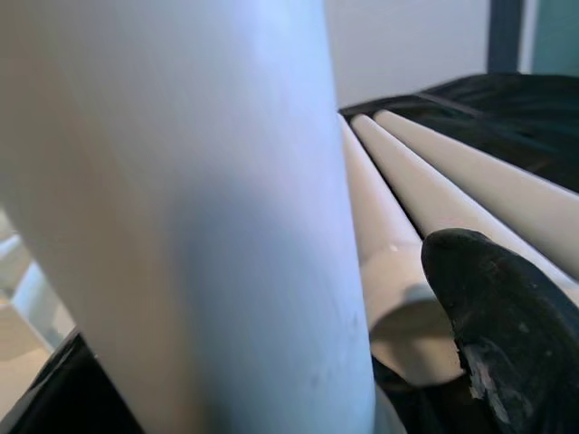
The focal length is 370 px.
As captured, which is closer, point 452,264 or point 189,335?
point 189,335

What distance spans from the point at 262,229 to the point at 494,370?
5.2 cm

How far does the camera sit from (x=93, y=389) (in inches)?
2.37

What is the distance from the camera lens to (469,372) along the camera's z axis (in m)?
0.074

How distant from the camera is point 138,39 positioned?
0.129 ft

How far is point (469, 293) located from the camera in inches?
3.01

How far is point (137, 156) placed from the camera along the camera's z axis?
0.043m

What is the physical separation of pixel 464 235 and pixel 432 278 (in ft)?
0.052

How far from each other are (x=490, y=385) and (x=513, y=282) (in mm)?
20

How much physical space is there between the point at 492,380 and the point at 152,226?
0.212 feet

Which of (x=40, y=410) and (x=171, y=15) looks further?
(x=40, y=410)

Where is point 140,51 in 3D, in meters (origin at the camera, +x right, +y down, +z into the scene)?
(-0.016, -0.018, 0.040)

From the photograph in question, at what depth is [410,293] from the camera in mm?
114

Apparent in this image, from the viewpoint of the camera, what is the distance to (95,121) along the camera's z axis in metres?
0.042

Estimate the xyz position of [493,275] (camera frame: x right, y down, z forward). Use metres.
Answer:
(0.038, 0.012, 0.068)

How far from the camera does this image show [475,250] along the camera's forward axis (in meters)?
0.074

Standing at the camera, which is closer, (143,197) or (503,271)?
(143,197)

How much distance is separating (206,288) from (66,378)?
31 mm

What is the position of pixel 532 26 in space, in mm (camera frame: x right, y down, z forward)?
(330, -253, 495)

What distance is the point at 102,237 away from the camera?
0.047 metres
